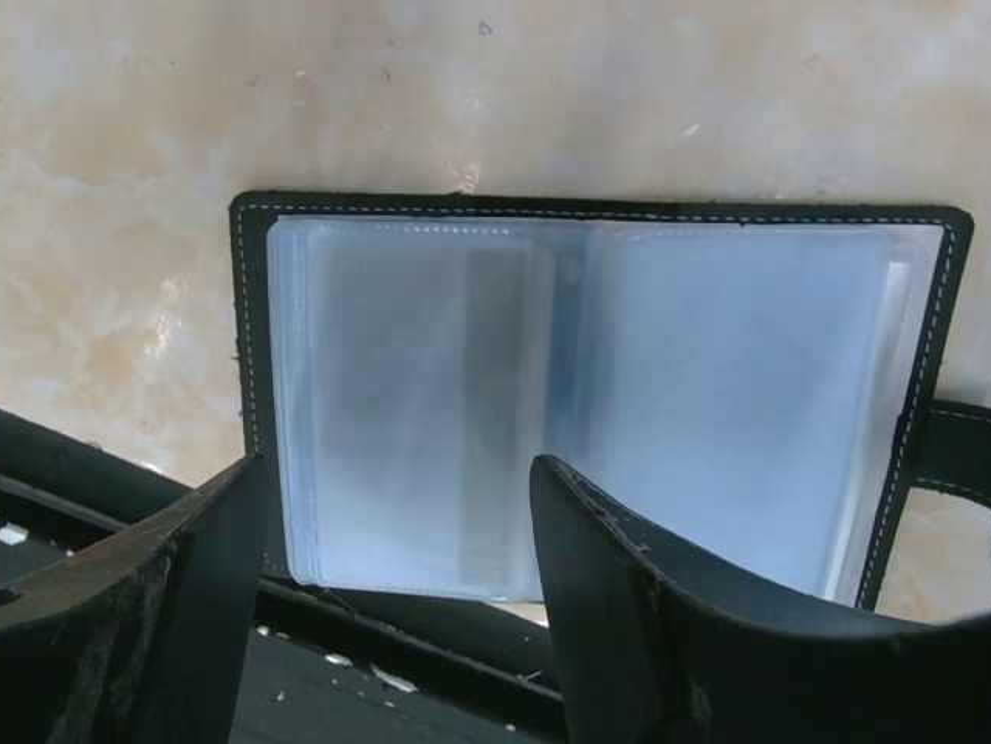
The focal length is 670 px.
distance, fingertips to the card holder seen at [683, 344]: 0.070 meters
